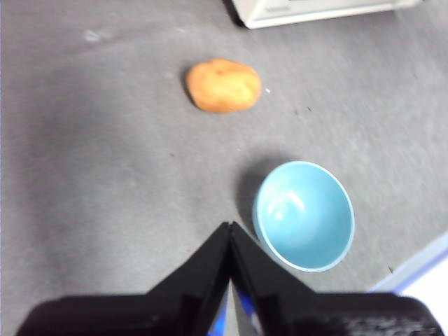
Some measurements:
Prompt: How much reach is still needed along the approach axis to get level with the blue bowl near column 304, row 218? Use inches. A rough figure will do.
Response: 10

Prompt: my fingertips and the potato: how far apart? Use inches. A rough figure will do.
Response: 11

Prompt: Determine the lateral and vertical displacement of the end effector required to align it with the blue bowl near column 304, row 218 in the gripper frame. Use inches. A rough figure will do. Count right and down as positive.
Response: [4, 5]

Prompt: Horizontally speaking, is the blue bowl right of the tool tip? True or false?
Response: true

